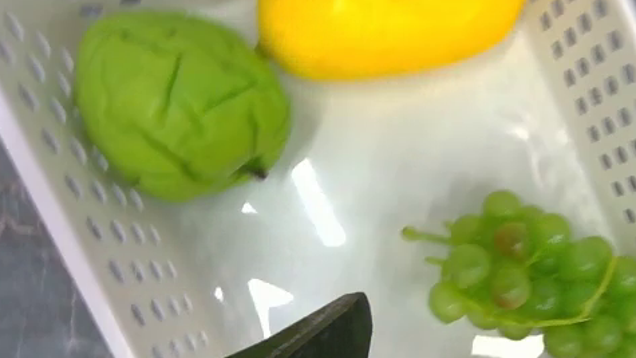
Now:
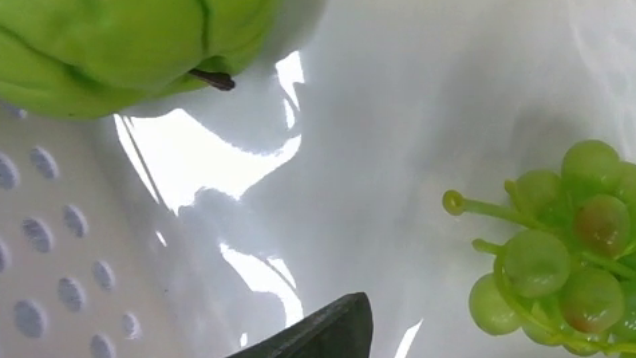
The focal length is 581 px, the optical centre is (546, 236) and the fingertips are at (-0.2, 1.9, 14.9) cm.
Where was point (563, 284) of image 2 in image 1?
[486, 275]
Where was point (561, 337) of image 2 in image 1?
[494, 318]
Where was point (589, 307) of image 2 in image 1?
[504, 288]
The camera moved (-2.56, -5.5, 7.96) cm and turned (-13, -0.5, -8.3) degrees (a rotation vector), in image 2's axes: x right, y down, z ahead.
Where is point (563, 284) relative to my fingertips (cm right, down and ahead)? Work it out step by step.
Same point in image 1: (486, 275)
Lens distortion: small
Without the rotation = (486, 275) rotated by (13, 0.5, 8.3) degrees = (495, 134)
Disparity in y = 134 - 284 = -150 px
Pixels from centre = 134 - 236 = -102 px
Depth = (focal length * move down - pixels from centre * move ahead) / disparity = (581 * (-5.5) - (-102) * 7.96) / (-150) = (-3195.5 - (-811.92)) / (-150) = -2383.58 / (-150) = 15.9 cm
Right of the camera = (x - centre x) * depth / focal length = (563 - 546) * 15.9 / 581 = 0.5 cm
Down from the camera = (y - centre y) * depth / focal length = (284 - 236) * 15.9 / 581 = 1.3 cm
From the fingertips = (right, down, depth) - fingertips = (0.5, 1.3, 15.9) - (-0.2, 1.9, 14.9) = (0.7, -0.6, 1.0) cm
Would the fingertips close on that exact spot? maybe
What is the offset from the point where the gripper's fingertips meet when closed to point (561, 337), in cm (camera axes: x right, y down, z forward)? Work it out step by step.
Same point in image 1: (494, 318)
Lens distortion: small
Without the rotation = (494, 318) rotated by (13, 0.5, 8.3) degrees = (498, 178)
Disparity in y = 178 - 337 = -159 px
Pixels from centre = 178 - 236 = -58 px
Depth = (focal length * move down - pixels from centre * move ahead) / disparity = (581 * (-5.5) - (-58) * 7.96) / (-159) = (-3195.5 - (-461.68)) / (-159) = -2733.82 / (-159) = 17.2 cm
Right of the camera = (x - centre x) * depth / focal length = (561 - 546) * 17.2 / 581 = 0.4 cm
Down from the camera = (y - centre y) * depth / focal length = (337 - 236) * 17.2 / 581 = 3.0 cm
From the fingertips = (right, down, depth) - fingertips = (0.4, 3.0, 17.2) - (-0.2, 1.9, 14.9) = (0.6, 1.1, 2.3) cm
Would the fingertips close on that exact spot? no
